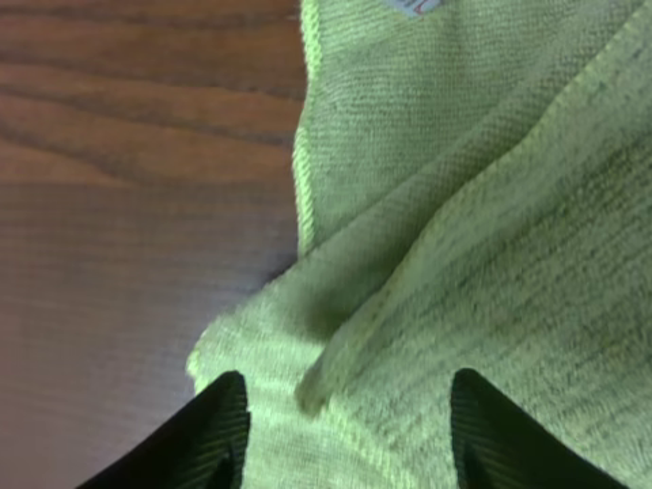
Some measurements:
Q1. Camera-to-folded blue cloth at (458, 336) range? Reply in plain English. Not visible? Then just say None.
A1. None

Q2. Give the depth of the green cloth at (526, 204) relative to the camera. Reply in plain English. Not visible? Then just say None.
A2. Looking through the camera, the green cloth at (526, 204) is about 0.114 m away.

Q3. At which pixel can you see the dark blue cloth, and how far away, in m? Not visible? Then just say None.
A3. None

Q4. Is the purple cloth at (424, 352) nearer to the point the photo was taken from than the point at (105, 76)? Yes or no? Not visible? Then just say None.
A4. None

